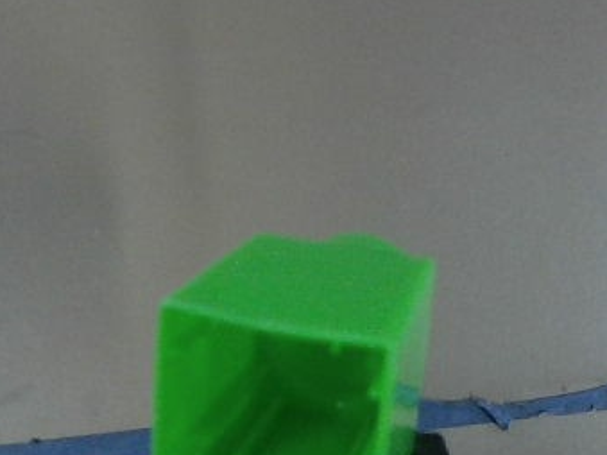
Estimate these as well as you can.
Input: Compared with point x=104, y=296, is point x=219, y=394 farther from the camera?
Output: No.
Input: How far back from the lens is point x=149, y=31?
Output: In this image, the depth of point x=149, y=31 is roughly 23 cm.
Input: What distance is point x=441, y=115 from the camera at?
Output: The range from the camera to point x=441, y=115 is 24 cm.
